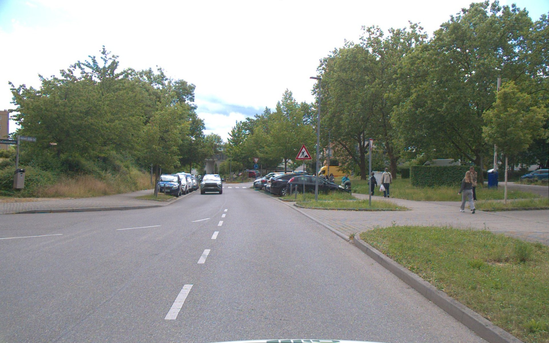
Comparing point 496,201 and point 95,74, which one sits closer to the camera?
point 496,201

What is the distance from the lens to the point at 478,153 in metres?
36.2

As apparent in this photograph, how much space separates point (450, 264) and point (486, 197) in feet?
63.9

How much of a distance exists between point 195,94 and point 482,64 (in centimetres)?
4676

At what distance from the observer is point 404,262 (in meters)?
7.30

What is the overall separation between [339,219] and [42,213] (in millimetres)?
10826

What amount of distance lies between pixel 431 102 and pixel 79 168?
77.3 feet

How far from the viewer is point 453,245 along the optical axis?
29.0 ft

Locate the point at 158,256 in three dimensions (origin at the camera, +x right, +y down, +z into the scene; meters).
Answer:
(-2.18, 1.51, 8.35)

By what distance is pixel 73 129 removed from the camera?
2513 centimetres

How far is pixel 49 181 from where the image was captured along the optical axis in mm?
22918

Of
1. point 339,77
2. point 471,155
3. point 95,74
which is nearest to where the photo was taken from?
point 95,74

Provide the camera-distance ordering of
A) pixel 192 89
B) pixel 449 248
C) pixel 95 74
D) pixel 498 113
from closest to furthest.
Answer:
pixel 449 248 < pixel 498 113 < pixel 95 74 < pixel 192 89

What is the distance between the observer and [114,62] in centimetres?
3347

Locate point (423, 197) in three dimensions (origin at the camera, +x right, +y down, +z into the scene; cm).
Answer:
(826, 154, 2635)

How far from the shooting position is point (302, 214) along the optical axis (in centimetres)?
1784

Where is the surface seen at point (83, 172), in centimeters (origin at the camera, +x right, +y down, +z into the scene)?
(-1185, 21, 2799)

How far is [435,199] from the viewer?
994 inches

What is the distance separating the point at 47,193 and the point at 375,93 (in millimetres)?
33193

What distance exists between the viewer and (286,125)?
43.6m

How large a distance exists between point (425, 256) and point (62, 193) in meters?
19.5

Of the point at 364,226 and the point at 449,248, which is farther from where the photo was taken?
the point at 364,226

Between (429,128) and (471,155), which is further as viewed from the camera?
(471,155)
